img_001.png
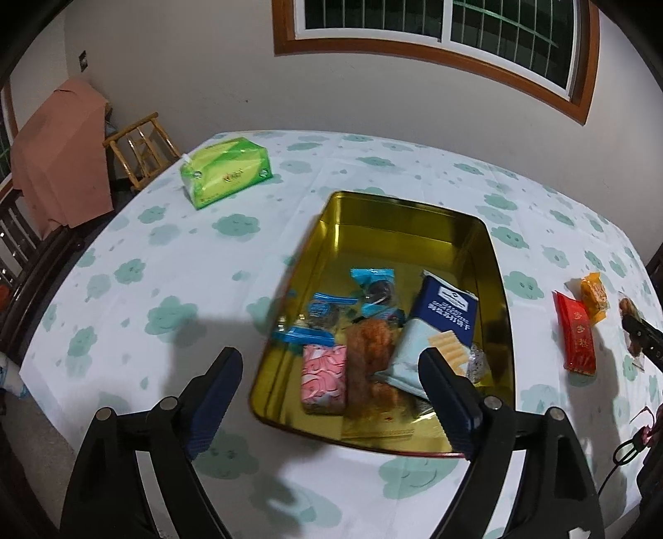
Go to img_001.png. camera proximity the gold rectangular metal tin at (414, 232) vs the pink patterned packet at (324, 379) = The pink patterned packet.
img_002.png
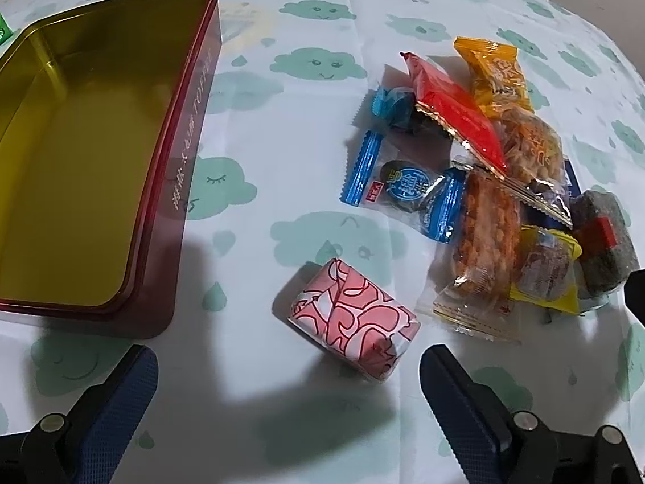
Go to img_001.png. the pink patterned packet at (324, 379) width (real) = 31 mm.
